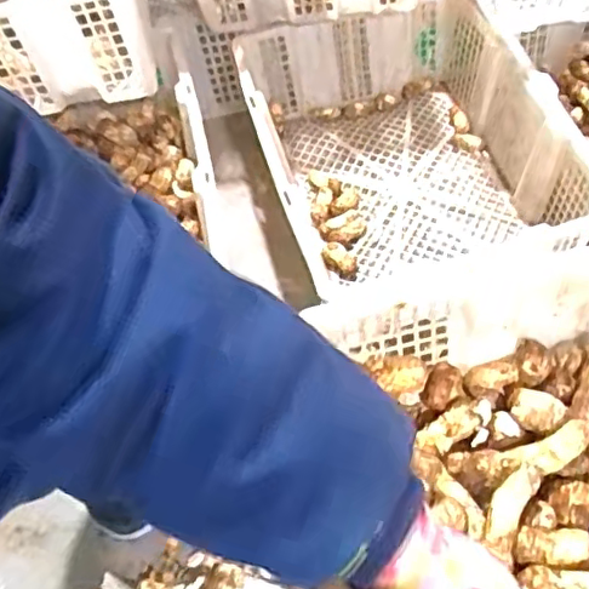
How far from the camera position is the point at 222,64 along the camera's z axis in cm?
101.6

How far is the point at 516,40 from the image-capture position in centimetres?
87.2

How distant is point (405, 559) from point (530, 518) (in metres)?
0.194

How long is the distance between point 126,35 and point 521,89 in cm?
48.6

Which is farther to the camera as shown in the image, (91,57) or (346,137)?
(346,137)

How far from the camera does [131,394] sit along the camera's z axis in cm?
29.9

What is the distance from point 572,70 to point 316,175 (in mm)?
390

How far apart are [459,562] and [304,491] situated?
9.9 cm

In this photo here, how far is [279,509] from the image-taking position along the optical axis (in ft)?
1.031

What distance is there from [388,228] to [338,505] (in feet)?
2.044

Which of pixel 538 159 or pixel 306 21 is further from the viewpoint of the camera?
pixel 306 21

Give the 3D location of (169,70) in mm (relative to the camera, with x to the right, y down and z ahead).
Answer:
(-180, -326, 989)

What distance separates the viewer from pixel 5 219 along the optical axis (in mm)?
267

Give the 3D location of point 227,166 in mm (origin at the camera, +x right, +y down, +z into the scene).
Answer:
(-94, -186, 983)

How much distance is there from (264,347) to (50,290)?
0.094m

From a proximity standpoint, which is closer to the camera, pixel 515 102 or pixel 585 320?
pixel 585 320

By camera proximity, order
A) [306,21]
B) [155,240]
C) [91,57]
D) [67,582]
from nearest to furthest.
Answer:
1. [155,240]
2. [67,582]
3. [91,57]
4. [306,21]

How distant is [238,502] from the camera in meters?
0.316

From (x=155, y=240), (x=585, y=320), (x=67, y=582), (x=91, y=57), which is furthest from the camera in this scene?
(x=91, y=57)

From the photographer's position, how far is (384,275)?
86.7 centimetres

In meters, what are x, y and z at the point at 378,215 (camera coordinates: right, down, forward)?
(0.117, -0.110, 0.918)

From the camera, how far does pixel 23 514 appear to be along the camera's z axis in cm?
76.9

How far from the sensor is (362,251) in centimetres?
88.6
